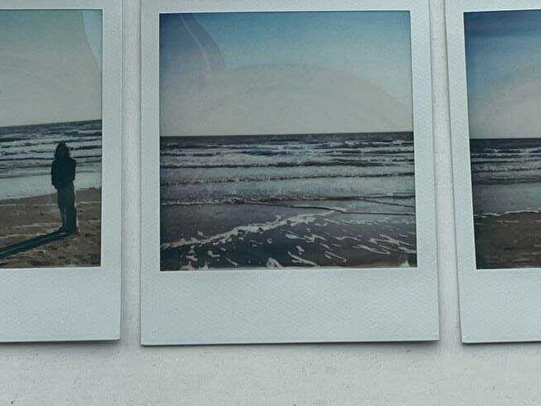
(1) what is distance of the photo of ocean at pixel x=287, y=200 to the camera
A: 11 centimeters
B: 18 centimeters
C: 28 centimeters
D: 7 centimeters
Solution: C
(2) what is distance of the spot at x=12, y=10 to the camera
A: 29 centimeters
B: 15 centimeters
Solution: A
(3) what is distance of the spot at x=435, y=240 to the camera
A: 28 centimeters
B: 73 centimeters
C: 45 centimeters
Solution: A
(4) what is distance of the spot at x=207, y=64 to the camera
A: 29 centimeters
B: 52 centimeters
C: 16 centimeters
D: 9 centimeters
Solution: A
